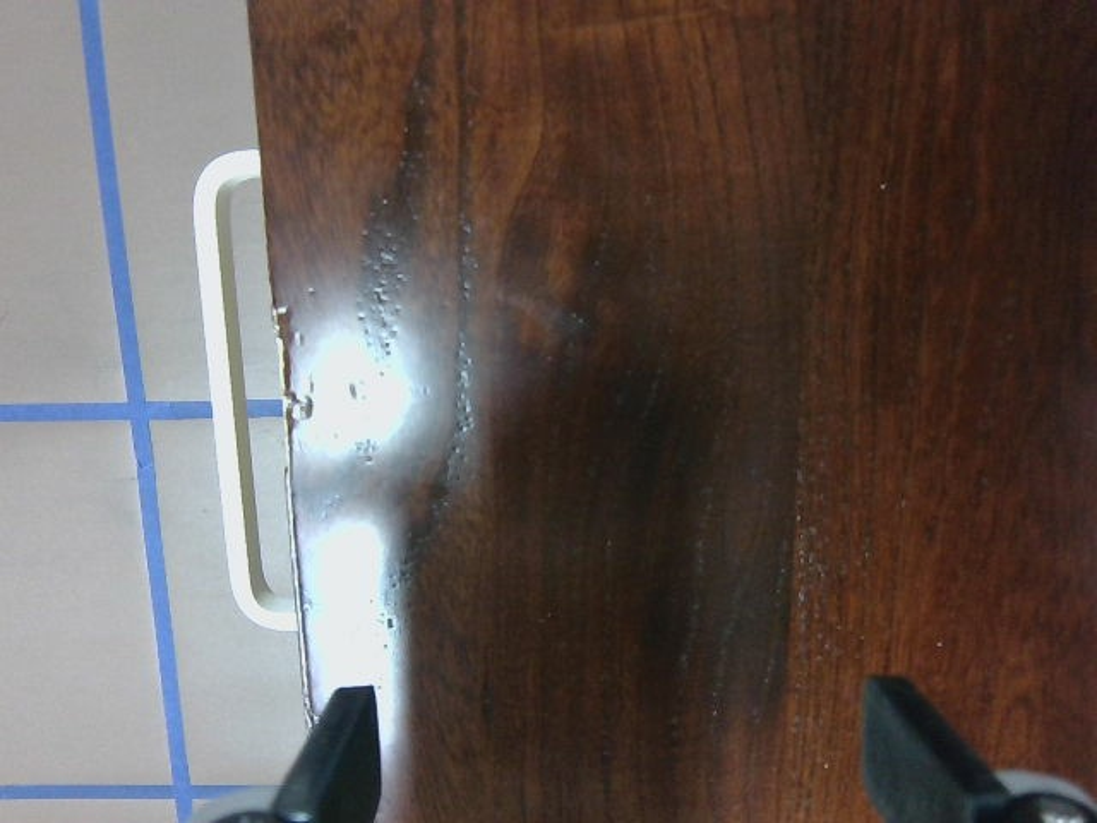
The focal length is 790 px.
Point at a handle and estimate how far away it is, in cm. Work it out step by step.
Location: (271, 609)
Endpoints: (223, 155), (261, 625)
Apparent size = √((261 - 223)² + (625 - 155)²) = 472 px
Real size ≈ 16.5 cm
Depth = focal length · real size / apparent size = 790 · 16.5 / 472 = 27.6 cm
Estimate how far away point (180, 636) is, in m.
0.47
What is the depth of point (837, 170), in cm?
21.3
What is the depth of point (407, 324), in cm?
22.3
